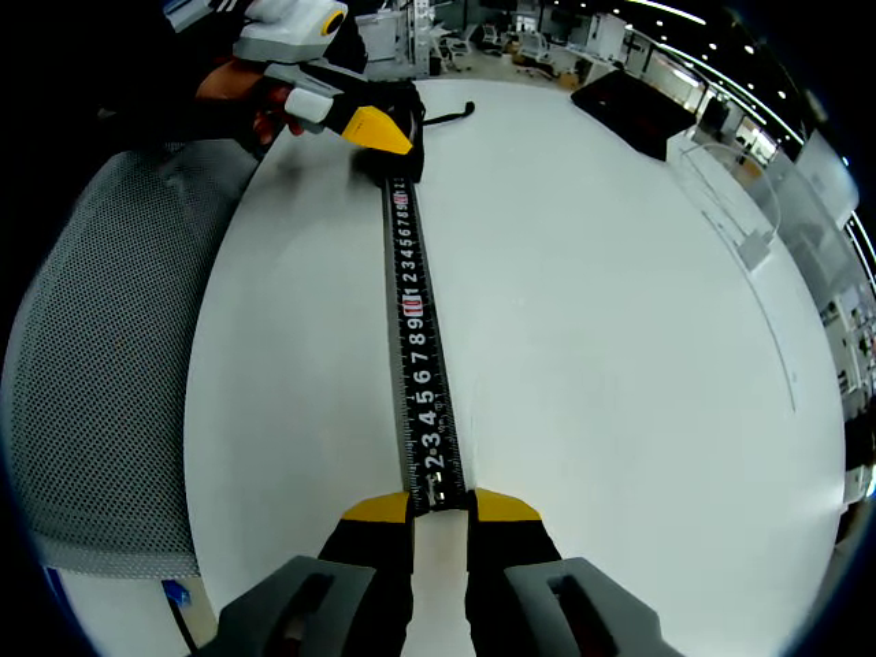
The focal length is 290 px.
I need the width of the tape measure @ <424, 407>. In centimetres, please. Return JSON.
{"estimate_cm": 2.5}

How far off is the tape measure @ <424, 407> from whoever took this picture? In centimetres, please. Return JSON.
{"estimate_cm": 12.8}

